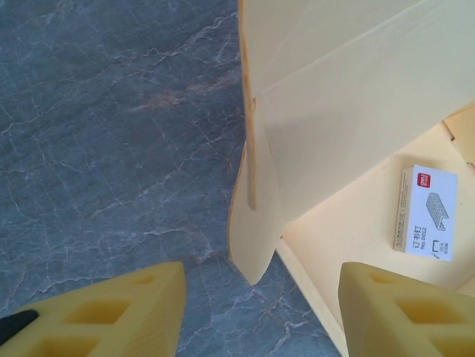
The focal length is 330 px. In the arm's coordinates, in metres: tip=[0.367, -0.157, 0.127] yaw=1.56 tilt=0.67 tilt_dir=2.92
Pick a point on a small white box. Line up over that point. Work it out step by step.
Small white box: at (428, 196)
Spot straight below the gripper: (234, 247)
Error right in the picture: about 0.121 m
Error up in the picture: about 0.029 m
Picture right, in the arm's axes = (cos(yaw), sin(yaw)) = (cos(1.56), sin(1.56)) = (0.011, 1.000)
Picture up, in the arm's axes = (-sin(yaw), cos(yaw)) = (-1.000, 0.011)
Move = error right * picture right + error up * picture up = 0.121 * (0.011, 1.000) + 0.029 * (-1.000, 0.011) = (-0.028, 0.121) m
Goal = tip + move = (0.367, -0.157) + (-0.028, 0.121) = (0.339, -0.036) m
Length of the move = sqrt((-0.028)^2 + 0.121^2) = 0.124 m
Lined up before moving (within 0.02 m)? 0.124 >= 0.02, so no
